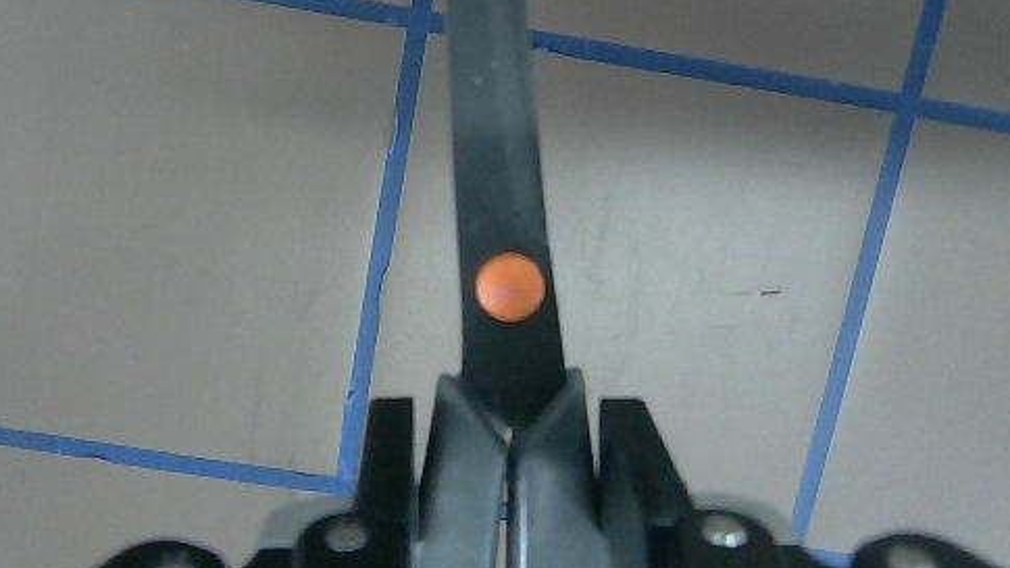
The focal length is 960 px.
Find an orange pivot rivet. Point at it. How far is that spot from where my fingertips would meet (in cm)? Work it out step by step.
Where the fingertips would meet: pixel (505, 528), depth ≈ 16.0 cm
Orange pivot rivet: pixel (511, 284), depth ≈ 14.7 cm
Forward = object depth - fingertip depth = 14.7 - 16.0 = -1.3 cm
Right of the fingertips ≈ 0.0 cm
Down from the fingertips ≈ -4.2 cm
Distance = √(forward² + right² + down²) = √((-1.3)² + 0.0² + (-4.2)²) = 4.4 cm
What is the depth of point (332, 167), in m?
0.462
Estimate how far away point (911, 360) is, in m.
0.479
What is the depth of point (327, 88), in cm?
45.7
